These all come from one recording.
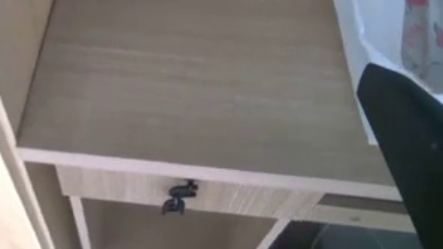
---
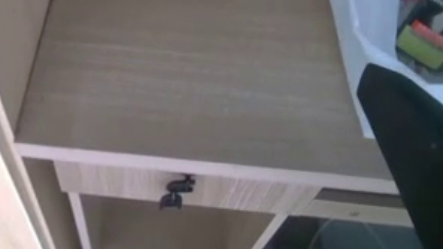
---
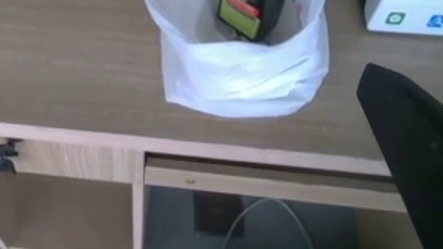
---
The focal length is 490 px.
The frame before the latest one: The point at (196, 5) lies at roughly 57 cm from the camera.
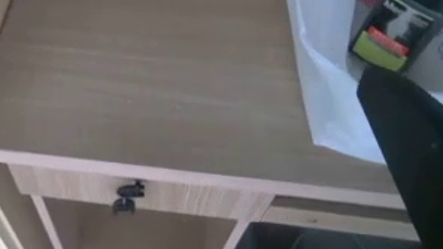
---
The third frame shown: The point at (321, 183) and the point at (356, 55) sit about 14 cm from each other.
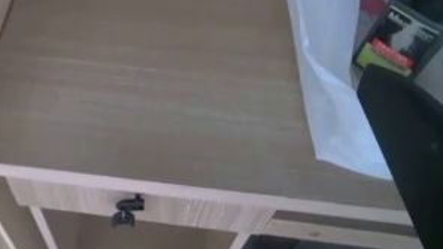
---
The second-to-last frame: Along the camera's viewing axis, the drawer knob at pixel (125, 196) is 49 cm out.
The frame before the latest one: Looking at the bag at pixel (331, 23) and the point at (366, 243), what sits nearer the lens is the bag at pixel (331, 23).
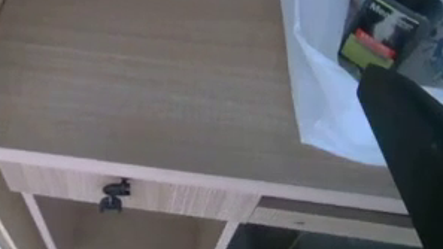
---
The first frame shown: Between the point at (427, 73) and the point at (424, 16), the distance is 8 cm.
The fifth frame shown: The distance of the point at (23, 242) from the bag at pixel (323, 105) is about 47 cm.
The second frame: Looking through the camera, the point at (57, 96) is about 47 cm away.
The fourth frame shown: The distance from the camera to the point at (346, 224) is 59 cm.
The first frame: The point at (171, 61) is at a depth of 52 cm.
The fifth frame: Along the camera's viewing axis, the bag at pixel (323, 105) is 47 cm out.
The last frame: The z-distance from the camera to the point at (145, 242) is 100 cm.
